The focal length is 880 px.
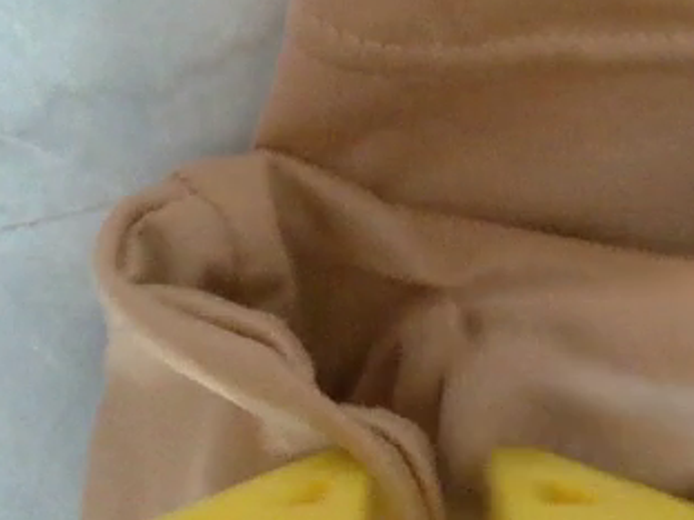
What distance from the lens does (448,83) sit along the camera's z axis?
0.12 m

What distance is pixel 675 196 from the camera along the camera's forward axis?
5.14 inches

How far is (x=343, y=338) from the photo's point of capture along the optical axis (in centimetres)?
12.4

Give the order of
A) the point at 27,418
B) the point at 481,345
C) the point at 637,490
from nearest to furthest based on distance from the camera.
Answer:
the point at 637,490, the point at 481,345, the point at 27,418

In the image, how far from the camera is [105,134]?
12.8cm

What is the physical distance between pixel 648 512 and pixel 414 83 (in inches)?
2.60

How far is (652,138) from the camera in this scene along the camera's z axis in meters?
0.13

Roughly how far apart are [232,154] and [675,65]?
6.6 cm

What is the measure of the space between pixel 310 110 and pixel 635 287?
0.165 feet

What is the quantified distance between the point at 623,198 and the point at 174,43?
0.230 ft

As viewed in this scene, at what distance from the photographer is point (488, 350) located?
0.359 feet

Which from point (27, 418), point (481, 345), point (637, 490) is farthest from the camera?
point (27, 418)

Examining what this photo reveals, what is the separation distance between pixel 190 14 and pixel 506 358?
63mm

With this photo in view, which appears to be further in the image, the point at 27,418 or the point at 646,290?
the point at 27,418

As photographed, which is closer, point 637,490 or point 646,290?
point 637,490

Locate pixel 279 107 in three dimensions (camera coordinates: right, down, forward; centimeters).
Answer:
(-0.9, -2.1, 12.3)

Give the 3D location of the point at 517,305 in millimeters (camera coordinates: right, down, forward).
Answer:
(22, 6, 113)

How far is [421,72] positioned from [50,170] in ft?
0.18

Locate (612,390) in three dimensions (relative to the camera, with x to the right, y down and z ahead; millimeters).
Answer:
(33, 16, 107)

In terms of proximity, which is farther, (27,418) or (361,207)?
(27,418)

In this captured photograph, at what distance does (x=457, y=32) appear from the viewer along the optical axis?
0.379 feet

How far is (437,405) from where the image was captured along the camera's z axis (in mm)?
110

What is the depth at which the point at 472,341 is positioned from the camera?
0.11 metres
